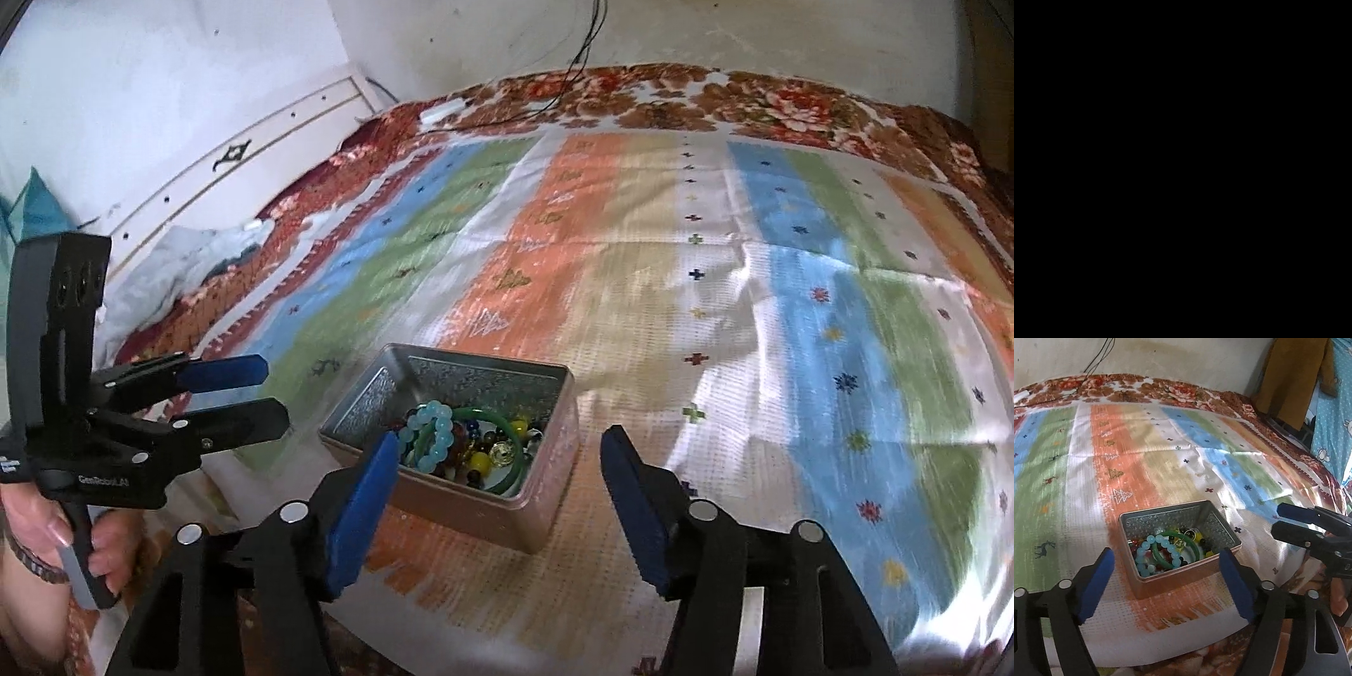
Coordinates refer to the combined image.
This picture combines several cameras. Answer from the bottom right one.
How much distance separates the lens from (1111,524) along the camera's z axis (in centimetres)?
26.1

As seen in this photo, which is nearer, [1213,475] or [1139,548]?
[1139,548]

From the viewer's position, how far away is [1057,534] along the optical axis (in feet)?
0.681

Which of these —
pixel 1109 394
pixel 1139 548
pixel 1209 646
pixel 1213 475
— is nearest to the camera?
pixel 1209 646

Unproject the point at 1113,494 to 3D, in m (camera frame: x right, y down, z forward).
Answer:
(-0.128, -0.024, 0.305)

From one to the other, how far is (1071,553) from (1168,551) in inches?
5.42

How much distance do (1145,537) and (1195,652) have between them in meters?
0.177

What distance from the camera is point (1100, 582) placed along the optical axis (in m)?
0.082

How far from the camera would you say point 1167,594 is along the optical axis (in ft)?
0.688

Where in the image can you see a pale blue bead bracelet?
(1155, 554)

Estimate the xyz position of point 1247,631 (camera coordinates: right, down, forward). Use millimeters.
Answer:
(84, 152, 163)

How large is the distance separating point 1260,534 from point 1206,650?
245 mm

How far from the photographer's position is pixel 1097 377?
71.6 cm

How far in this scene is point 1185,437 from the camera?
54.2 cm

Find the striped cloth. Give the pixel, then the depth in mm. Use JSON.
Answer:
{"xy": [1050, 490], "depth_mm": 258}

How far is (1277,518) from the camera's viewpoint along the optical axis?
38.7cm

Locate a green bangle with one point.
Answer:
(1178,546)

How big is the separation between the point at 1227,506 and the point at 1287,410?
3.515 feet

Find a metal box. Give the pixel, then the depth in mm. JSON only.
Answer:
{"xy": [1178, 569], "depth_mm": 168}

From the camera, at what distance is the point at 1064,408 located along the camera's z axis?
50.2cm

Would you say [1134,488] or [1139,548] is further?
[1134,488]
